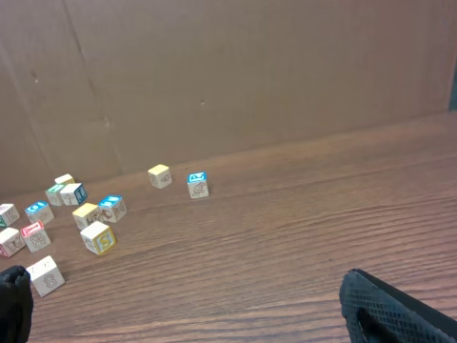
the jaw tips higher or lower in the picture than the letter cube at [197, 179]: lower
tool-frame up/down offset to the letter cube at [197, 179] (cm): down: 14
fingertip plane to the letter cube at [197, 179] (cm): 36
